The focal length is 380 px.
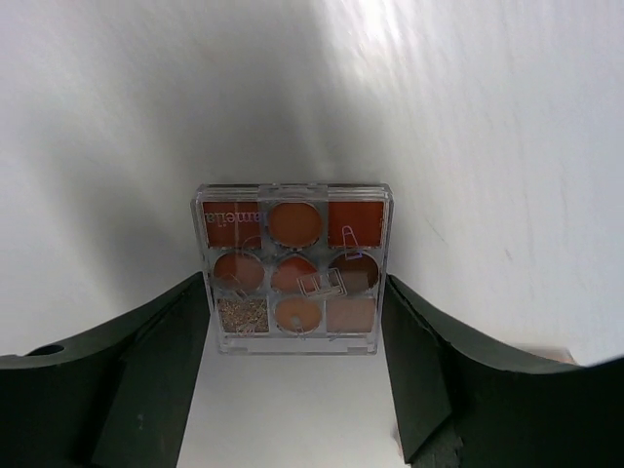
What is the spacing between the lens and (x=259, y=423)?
195 mm

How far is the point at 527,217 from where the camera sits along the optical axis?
14.6 cm

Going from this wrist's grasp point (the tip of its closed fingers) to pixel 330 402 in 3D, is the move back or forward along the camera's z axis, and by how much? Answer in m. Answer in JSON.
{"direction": "forward", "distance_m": 0.040}

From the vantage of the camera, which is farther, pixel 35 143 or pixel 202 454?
pixel 202 454

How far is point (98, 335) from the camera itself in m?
0.085

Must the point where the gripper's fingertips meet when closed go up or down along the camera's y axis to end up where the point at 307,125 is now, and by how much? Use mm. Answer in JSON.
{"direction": "up", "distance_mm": 54}

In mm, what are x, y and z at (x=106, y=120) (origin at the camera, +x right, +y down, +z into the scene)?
(-66, -39, 122)

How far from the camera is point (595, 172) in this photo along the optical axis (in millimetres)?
139

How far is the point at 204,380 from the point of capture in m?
0.179

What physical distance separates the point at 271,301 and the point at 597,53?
135 millimetres

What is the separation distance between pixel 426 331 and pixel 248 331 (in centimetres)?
7.9

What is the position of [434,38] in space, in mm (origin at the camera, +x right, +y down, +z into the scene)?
(37, -61, 115)

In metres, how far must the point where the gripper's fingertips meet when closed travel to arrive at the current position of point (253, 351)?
0.033

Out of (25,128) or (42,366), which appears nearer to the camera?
(42,366)

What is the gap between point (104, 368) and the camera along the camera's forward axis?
70 mm

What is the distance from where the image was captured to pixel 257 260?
134mm

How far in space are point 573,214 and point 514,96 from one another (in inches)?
2.20

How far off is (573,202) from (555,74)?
0.163 feet

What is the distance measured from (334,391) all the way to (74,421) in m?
0.141

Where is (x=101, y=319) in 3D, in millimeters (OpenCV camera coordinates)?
(-89, 33, 160)

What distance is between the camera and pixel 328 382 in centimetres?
18.3

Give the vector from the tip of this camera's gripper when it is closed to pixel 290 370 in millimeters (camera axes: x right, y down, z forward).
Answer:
(-4, 45, 29)

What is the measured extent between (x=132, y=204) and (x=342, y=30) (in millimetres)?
92

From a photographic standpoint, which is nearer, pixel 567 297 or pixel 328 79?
pixel 328 79

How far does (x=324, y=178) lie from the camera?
0.135m

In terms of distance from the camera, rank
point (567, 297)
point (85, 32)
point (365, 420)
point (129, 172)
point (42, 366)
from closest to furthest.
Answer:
point (42, 366) < point (85, 32) < point (129, 172) < point (567, 297) < point (365, 420)

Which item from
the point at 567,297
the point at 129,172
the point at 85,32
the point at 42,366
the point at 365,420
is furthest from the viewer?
the point at 365,420
